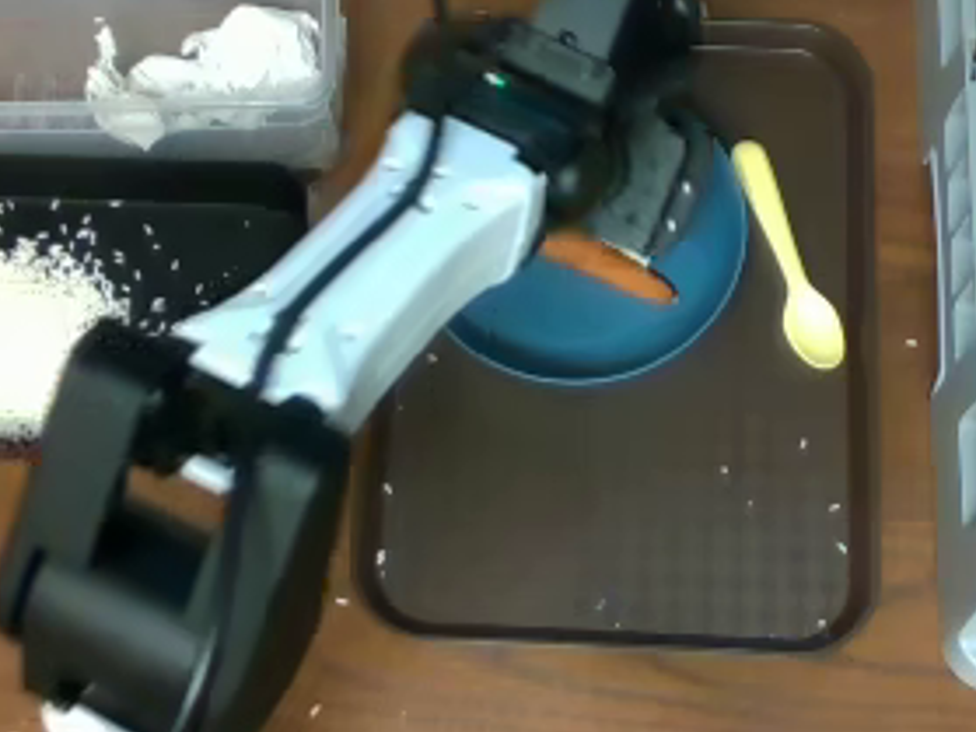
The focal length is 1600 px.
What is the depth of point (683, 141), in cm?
81.3
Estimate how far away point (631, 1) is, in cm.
69.4
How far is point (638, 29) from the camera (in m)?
0.715
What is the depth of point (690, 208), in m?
0.836
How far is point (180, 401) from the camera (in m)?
0.519
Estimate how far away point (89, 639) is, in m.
0.512
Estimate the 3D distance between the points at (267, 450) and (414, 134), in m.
0.181
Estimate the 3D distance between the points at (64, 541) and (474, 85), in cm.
25.5
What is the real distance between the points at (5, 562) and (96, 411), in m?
0.063
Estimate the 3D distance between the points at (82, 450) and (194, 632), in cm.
6.7
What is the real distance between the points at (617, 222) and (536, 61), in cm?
14.3
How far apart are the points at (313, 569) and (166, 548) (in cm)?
4.9
